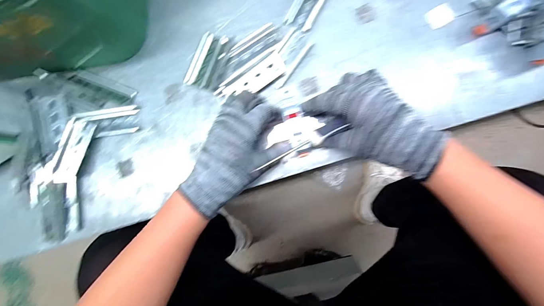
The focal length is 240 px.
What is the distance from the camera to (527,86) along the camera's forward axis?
294 millimetres

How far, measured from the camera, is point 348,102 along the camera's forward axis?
24.9cm

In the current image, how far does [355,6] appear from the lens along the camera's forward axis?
314mm

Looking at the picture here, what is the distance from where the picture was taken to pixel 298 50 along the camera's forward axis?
0.318 m

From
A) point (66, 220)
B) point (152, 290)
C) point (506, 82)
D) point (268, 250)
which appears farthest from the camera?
point (268, 250)

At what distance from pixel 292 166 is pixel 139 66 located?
27.1 cm

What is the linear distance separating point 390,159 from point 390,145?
16 millimetres

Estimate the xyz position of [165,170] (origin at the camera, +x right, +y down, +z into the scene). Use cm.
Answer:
(-15.1, 2.5, 33.5)

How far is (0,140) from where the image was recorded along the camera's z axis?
312 mm

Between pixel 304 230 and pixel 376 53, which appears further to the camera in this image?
pixel 304 230

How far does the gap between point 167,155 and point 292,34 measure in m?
0.241

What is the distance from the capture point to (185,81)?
1.099ft

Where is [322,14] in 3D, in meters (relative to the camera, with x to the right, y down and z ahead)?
(0.068, -0.187, 0.317)

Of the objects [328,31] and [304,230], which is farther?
[304,230]

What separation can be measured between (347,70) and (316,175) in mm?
459

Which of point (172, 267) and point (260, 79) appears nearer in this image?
point (172, 267)

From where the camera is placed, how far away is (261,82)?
0.317m

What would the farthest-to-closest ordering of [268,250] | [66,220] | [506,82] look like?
[268,250] → [66,220] → [506,82]

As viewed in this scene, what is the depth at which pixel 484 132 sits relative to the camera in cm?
70.3

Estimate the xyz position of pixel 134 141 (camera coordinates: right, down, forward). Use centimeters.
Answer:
(-19.8, -1.7, 34.1)

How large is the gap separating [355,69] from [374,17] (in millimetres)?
72

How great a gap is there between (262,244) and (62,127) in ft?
1.907

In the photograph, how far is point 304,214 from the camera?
75.6 centimetres
